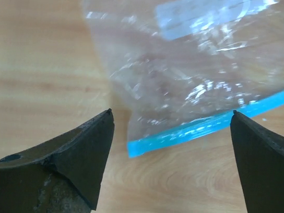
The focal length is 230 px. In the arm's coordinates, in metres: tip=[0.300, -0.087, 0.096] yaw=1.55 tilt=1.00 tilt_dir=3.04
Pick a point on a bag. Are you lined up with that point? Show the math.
Bag: at (199, 41)
Where the gripper would land if it went straight down: (161, 115)
Error right in the picture ≈ 0.039 m
Error up in the picture ≈ 0.080 m
Picture right, in the arm's axes = (cos(yaw), sin(yaw)) = (cos(1.55), sin(1.55)) = (0.021, 1.000)
Picture up, in the arm's axes = (-sin(yaw), cos(yaw)) = (-1.000, 0.021)
Move = error right × picture right + error up × picture up = 0.039 × (0.021, 1.000) + 0.080 × (-1.000, 0.021) = (-0.079, 0.041) m
Goal = tip + move = (0.300, -0.087) + (-0.079, 0.041) = (0.221, -0.046) m
Length of the move = √((-0.079)² + 0.041²) = 0.089 m
Lined up (within 0.02 m)? 0.089 ≥ 0.02, so no
